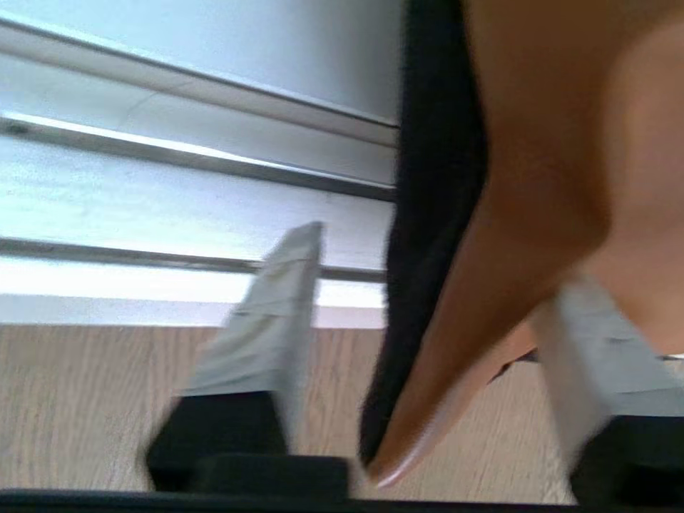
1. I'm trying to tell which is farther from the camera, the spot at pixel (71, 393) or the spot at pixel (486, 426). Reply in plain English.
From the camera's viewpoint, the farther of the spot at pixel (71, 393) and the spot at pixel (486, 426) is the spot at pixel (486, 426).
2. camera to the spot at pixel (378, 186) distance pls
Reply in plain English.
The spot at pixel (378, 186) appears at a camera distance of 23.5 centimeters.
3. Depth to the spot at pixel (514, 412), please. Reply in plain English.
The spot at pixel (514, 412) is at a depth of 44.5 centimeters.
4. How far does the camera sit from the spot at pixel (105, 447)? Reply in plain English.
Looking through the camera, the spot at pixel (105, 447) is about 28.6 centimeters away.
